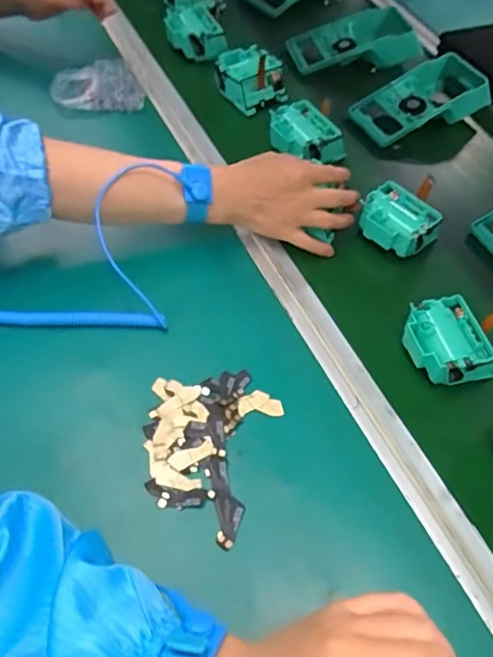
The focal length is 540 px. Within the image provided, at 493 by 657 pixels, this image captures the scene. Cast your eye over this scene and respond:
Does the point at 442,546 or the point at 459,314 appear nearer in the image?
the point at 442,546

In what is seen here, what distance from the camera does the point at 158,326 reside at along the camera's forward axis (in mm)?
490

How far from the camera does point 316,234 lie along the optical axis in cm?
55.6

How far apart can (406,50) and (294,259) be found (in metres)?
0.473

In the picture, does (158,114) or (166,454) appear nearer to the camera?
(166,454)

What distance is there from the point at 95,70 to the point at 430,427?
597 millimetres

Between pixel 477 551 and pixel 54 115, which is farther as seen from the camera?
pixel 54 115

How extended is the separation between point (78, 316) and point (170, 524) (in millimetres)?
206

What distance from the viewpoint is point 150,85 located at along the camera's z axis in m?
0.768

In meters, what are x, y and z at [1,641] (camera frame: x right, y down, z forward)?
(-0.128, 0.164, 0.278)

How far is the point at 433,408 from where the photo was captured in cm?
46.3

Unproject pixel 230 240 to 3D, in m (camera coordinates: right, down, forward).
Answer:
(-0.015, -0.091, 0.575)

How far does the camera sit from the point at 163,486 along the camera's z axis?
0.405 metres

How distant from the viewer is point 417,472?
0.421 m

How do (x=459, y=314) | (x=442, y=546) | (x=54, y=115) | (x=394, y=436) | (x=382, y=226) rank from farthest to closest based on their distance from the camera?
(x=54, y=115), (x=382, y=226), (x=459, y=314), (x=394, y=436), (x=442, y=546)

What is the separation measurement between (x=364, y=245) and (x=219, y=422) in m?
0.267

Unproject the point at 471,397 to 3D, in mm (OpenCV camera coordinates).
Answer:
(204, 63, 470)

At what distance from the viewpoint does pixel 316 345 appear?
490mm

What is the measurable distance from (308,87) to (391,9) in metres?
0.223

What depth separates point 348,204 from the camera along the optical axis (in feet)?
1.850

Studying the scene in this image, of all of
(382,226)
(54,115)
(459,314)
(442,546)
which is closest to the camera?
(442,546)

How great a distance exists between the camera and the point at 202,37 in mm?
782

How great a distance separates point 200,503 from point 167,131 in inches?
19.98
